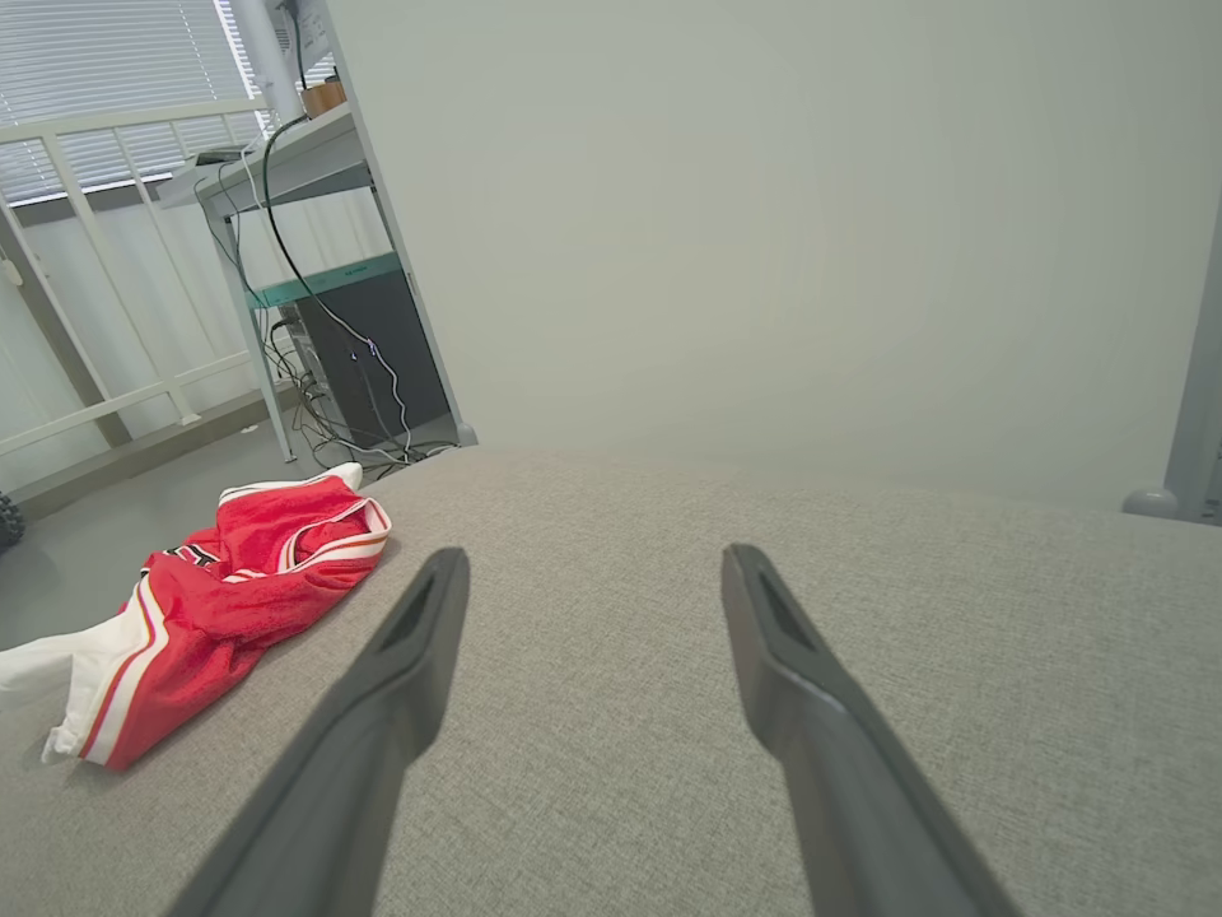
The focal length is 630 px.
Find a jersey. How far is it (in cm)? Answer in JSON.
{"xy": [217, 599], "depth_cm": 34.5}
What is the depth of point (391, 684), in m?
0.08
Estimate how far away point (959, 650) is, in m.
0.25
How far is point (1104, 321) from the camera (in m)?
0.50
